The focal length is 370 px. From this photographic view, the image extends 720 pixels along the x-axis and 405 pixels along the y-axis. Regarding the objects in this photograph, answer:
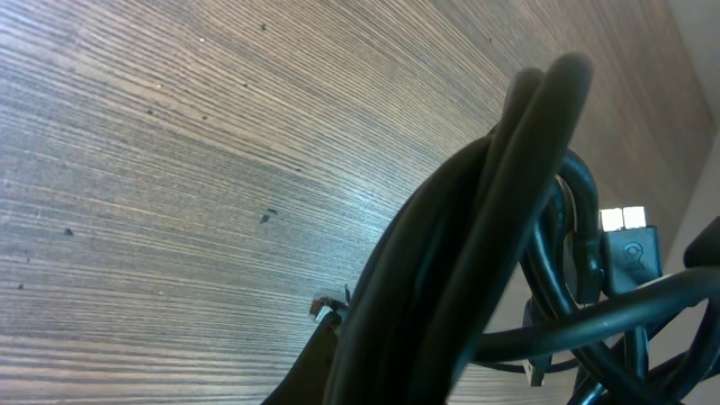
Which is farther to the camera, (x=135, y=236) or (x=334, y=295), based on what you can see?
(x=334, y=295)

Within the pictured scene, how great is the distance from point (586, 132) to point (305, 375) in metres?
0.478

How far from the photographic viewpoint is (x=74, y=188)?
17.4 cm

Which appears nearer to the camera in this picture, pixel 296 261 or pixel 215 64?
pixel 215 64

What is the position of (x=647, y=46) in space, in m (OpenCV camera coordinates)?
(0.374, -0.205, 0.471)

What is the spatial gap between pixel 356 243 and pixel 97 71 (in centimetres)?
18.6

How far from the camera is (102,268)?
188 mm

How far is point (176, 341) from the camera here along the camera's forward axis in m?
0.217

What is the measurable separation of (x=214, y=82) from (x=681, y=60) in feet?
2.197

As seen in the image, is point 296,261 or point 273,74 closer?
point 273,74

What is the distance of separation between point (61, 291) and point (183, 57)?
133 millimetres

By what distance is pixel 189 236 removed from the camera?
208 millimetres

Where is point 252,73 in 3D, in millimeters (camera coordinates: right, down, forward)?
(-62, -74, 208)

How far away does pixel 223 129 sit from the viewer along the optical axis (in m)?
0.206

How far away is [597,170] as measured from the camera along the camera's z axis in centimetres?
47.0

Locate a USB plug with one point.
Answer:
(624,219)

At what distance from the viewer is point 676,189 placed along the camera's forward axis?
2.157ft

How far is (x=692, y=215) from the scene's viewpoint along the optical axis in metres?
0.710
